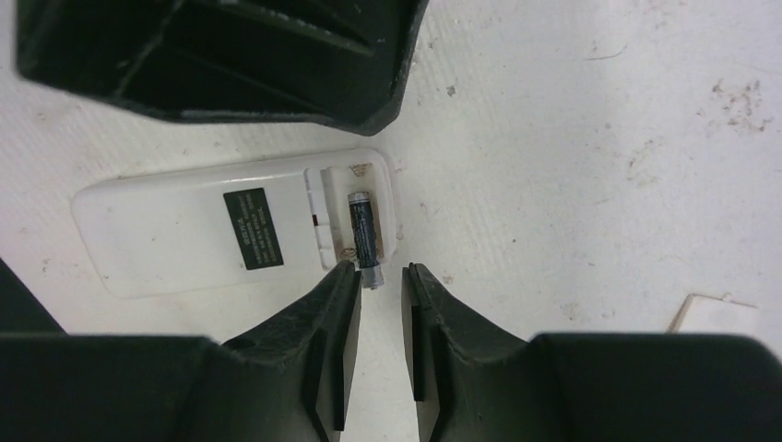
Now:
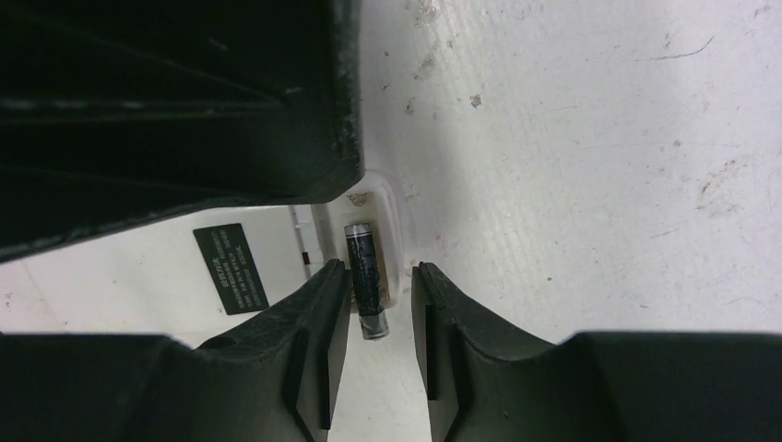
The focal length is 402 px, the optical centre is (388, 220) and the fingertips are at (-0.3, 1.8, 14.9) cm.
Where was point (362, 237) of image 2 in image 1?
[362, 203]
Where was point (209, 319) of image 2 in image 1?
[231, 275]
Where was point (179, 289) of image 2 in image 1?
[207, 247]
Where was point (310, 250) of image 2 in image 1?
[318, 212]
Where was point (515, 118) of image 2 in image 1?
[482, 105]
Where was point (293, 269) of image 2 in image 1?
[305, 230]
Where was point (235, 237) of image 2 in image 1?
[258, 199]
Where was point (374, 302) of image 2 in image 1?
[372, 256]
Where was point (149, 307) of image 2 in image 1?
[181, 262]
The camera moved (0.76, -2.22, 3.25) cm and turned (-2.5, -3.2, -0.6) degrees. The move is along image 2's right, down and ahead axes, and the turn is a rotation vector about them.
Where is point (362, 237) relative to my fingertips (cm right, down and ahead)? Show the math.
Same point in image 1: (362, 203)
Lens distortion: small
With the camera's turn undone = (362, 203) rotated by (2.5, 3.2, 0.6) degrees = (385, 185)
Parallax in y = 185 - 237 = -52 px
Pixels from centre = 185 - 220 = -35 px
Depth = (focal length · move down - pixels from centre · move ahead) / parallax = (402 · (-2.22) - (-35) · 3.25) / (-52) = (-892.44 - (-113.75)) / (-52) = -778.69 / (-52) = 15.0 cm
Right of the camera = (x - centre x) · depth / focal length = (362 - 388) · 15.0 / 402 = -1.0 cm
Down from the camera = (y - centre y) · depth / focal length = (237 - 220) · 15.0 / 402 = 0.6 cm
From the fingertips = (right, down, depth) - fingertips = (-1.0, 0.6, 15.0) - (-0.3, 1.8, 14.9) = (-0.7, -1.2, 0.1) cm
Between the fingers? maybe
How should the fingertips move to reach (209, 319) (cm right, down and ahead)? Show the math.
Same point in image 1: (231, 275)
Lens distortion: small
With the camera's turn undone = (231, 275) rotated by (2.5, 3.2, 0.6) degrees = (257, 255)
Parallax in y = 255 - 319 = -64 px
Pixels from centre = 255 - 220 = 35 px
Depth = (focal length · move down - pixels from centre · move ahead) / parallax = (402 · (-2.22) - 35 · 3.25) / (-64) = (-892.44 - 113.75) / (-64) = -1006.19 / (-64) = 15.7 cm
Right of the camera = (x - centre x) · depth / focal length = (209 - 388) · 15.7 / 402 = -7.0 cm
Down from the camera = (y - centre y) · depth / focal length = (319 - 220) · 15.7 / 402 = 3.9 cm
From the fingertips = (right, down, depth) - fingertips = (-7.0, 3.9, 15.7) - (-0.3, 1.8, 14.9) = (-6.7, 2.1, 0.8) cm
Between the fingers? no
